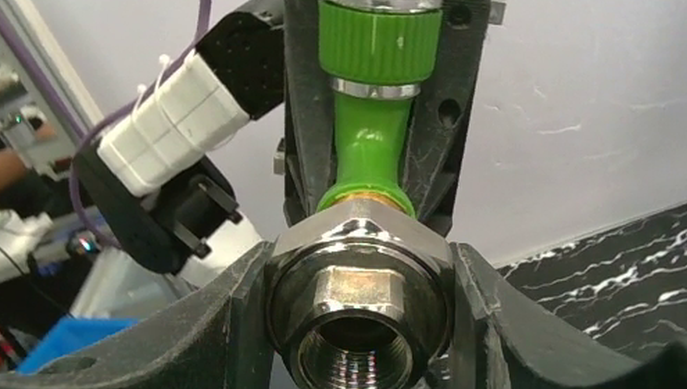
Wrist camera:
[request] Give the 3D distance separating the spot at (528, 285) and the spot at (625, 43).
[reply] My estimate is 33.4 cm.
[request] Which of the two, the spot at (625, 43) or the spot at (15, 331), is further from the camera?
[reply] That would be the spot at (15, 331).
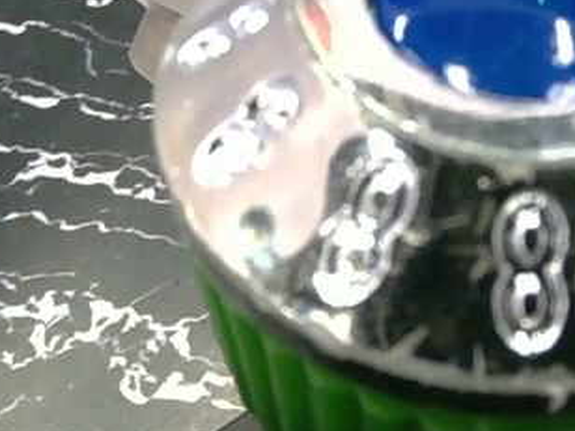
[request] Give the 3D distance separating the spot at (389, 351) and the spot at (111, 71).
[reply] My estimate is 60.4 cm.
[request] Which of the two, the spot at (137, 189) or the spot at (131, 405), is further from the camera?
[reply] That would be the spot at (137, 189).
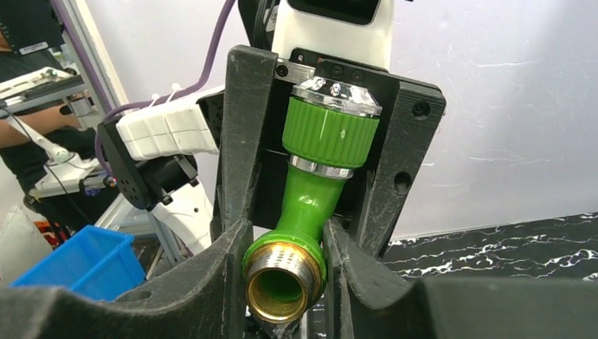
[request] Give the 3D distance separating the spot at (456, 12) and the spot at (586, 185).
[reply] My estimate is 47.9 cm.
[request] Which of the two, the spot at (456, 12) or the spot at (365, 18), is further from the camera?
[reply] That would be the spot at (456, 12).
